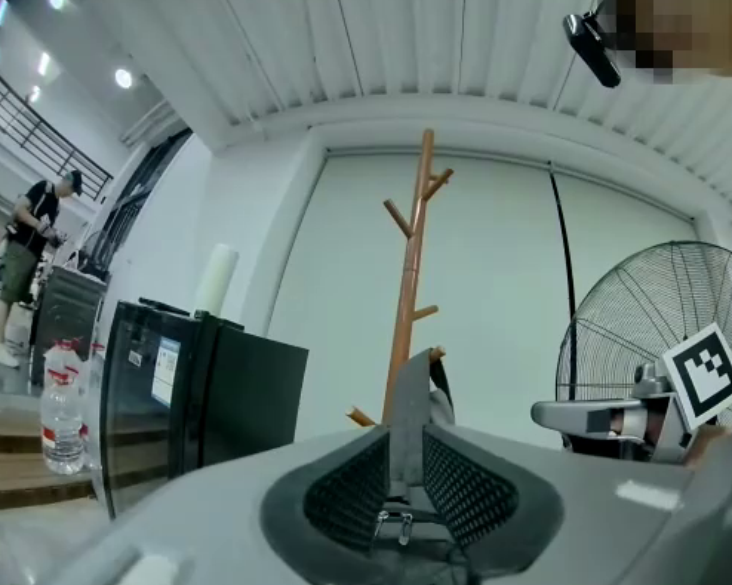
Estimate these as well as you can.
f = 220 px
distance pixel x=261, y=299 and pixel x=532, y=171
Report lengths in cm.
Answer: Around 198.5 centimeters.
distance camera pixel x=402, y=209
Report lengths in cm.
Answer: Around 135.2 centimeters.
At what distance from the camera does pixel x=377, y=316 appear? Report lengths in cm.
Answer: Around 115.2 centimeters.
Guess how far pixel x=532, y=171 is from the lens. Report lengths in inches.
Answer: Around 49.7 inches.
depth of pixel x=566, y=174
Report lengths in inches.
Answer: Around 46.7 inches.
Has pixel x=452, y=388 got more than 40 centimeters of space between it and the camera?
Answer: Yes.
